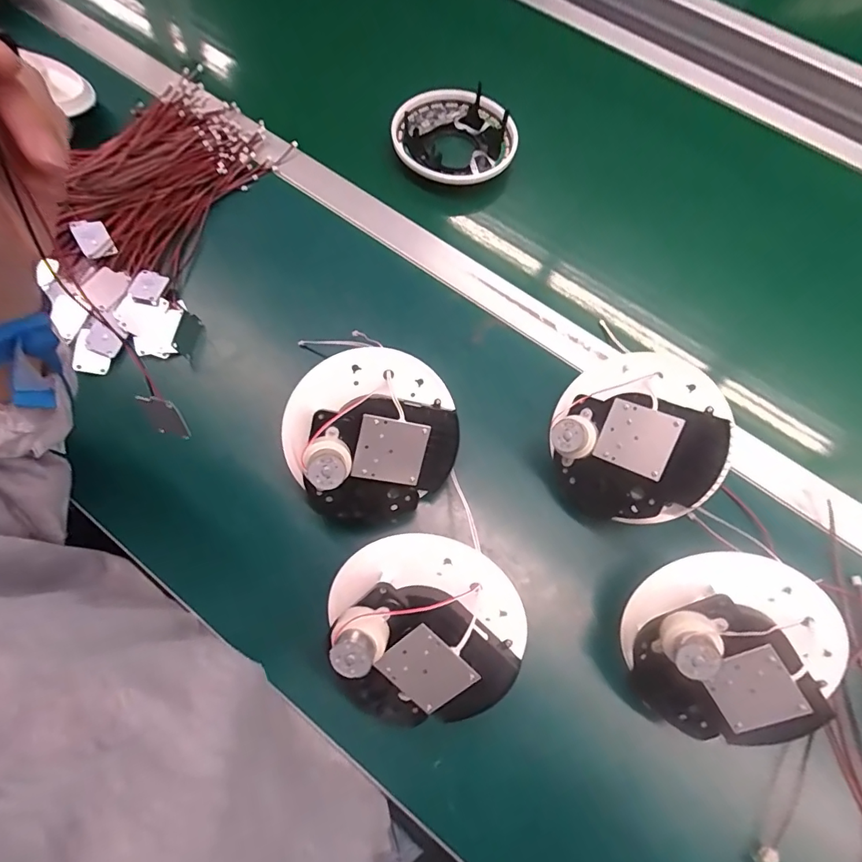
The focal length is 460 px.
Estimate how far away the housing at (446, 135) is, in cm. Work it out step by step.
Endpoints: (390, 135), (518, 135)
True size ≈ 13.9 cm
Apparent size = 518 - 390 = 128 px
Depth = focal length × true size / apparent size = 460 × 13.9 / 128 = 50.0 cm
